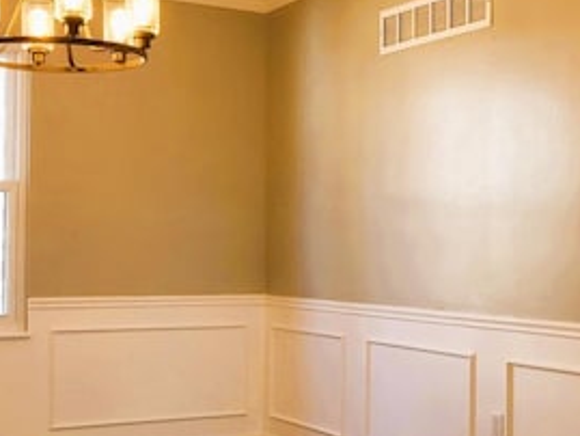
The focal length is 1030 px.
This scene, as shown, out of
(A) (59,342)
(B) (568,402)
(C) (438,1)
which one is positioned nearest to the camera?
(B) (568,402)

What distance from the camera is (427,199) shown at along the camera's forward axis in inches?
185

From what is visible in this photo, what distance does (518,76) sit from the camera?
4.14 meters

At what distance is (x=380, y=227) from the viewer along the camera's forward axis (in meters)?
5.06

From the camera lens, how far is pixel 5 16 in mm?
5538

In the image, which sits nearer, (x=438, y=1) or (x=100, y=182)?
(x=438, y=1)

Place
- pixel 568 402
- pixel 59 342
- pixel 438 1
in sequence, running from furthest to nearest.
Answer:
pixel 59 342, pixel 438 1, pixel 568 402

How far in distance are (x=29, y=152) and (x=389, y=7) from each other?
80.9 inches

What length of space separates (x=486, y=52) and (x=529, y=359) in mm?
1302

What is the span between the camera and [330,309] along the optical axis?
5.49 meters

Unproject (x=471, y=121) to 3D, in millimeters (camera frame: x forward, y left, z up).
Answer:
(4417, -784, 415)

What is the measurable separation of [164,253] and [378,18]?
6.10 ft

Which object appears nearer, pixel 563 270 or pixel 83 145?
pixel 563 270

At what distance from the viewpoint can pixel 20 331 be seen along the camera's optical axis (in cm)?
556

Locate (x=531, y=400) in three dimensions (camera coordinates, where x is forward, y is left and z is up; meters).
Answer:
(4.02, -0.97, -0.73)

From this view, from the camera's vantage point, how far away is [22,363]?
219 inches

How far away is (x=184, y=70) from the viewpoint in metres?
5.99

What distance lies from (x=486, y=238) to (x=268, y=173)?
214cm

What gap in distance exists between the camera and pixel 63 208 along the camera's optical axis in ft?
18.6

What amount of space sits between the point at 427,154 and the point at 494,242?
2.09 ft

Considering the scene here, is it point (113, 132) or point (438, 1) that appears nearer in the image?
point (438, 1)

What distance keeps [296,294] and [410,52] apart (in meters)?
1.67

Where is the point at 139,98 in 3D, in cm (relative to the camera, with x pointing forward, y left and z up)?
(587, 84, 67)
